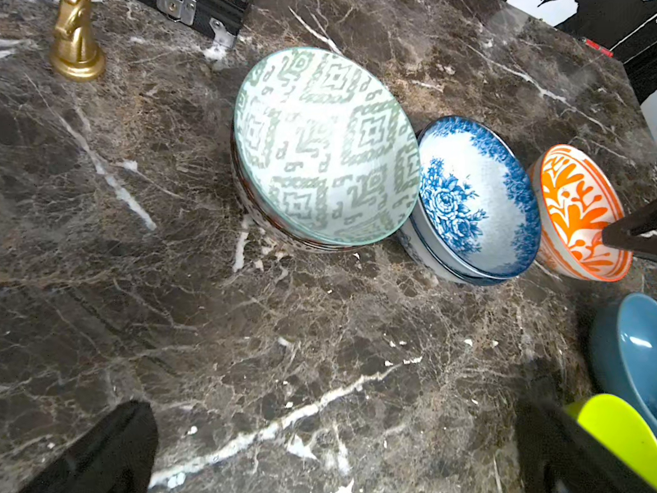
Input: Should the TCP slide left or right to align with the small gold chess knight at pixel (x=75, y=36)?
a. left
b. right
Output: a
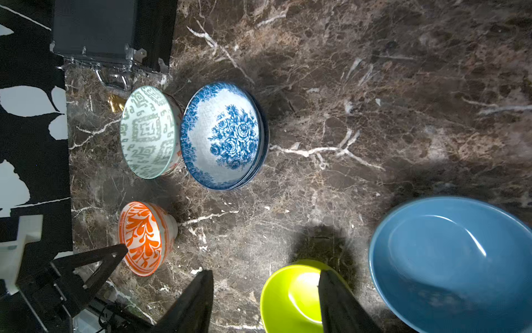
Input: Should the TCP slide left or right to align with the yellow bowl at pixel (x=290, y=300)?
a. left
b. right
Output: b
